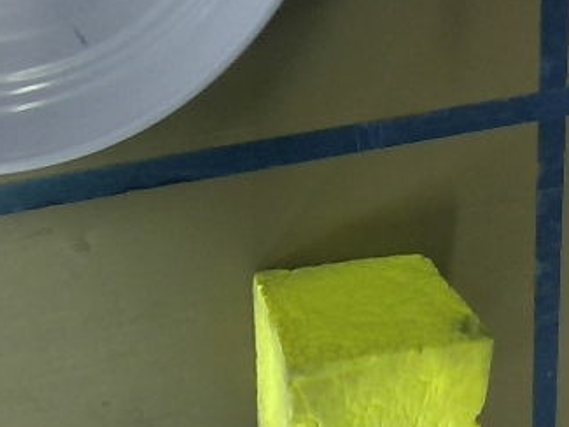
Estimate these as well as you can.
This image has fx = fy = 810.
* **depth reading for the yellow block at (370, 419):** 0.229 m
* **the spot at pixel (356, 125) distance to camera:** 0.257 m
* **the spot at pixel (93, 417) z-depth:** 0.278 m
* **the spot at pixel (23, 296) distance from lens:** 0.256 m
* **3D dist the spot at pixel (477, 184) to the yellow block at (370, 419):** 0.091 m
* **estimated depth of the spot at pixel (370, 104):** 0.255 m
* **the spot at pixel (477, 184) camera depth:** 0.274 m
